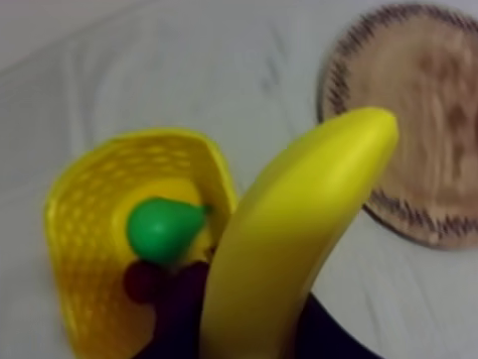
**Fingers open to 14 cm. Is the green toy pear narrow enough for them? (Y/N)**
Y

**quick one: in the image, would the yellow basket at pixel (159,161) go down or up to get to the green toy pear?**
down

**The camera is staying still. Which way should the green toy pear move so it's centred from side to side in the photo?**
right

